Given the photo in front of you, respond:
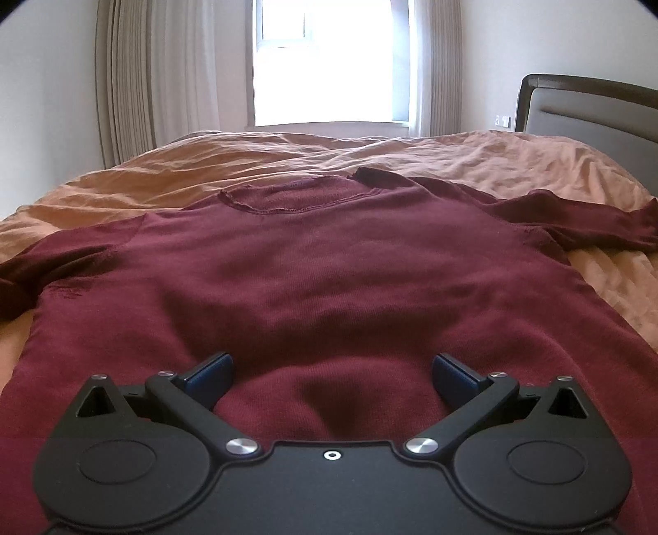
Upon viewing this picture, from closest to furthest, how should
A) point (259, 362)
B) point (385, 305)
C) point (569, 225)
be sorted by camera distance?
point (259, 362) < point (385, 305) < point (569, 225)

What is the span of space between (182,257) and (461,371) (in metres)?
0.20

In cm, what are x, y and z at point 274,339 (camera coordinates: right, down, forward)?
(-2.9, 2.8, 14.8)

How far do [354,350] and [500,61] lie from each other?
2581mm

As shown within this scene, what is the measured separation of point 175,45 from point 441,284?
9.455 ft

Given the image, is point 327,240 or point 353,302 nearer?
point 353,302

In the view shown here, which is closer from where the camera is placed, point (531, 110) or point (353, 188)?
point (353, 188)

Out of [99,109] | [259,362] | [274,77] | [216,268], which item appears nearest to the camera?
[259,362]

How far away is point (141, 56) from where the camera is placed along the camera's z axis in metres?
1.69

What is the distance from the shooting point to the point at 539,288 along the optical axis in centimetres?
17.3

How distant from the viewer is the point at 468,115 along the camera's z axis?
2279 millimetres

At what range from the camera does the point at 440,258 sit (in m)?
0.21

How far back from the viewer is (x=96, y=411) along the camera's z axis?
6.8 cm

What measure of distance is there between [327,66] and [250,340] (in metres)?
3.37

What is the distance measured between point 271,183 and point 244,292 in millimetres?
226

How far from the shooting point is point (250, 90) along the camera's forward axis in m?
2.19

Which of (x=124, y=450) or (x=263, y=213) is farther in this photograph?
(x=263, y=213)

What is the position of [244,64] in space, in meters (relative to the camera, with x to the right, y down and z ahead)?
(-0.754, -1.832, 2.049)

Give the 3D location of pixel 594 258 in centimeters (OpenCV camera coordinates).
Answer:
(25.4, -2.3, 22.0)

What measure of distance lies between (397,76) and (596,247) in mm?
3209

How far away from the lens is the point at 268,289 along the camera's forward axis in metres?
0.18

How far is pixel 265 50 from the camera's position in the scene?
2.47m

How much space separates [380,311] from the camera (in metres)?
0.16
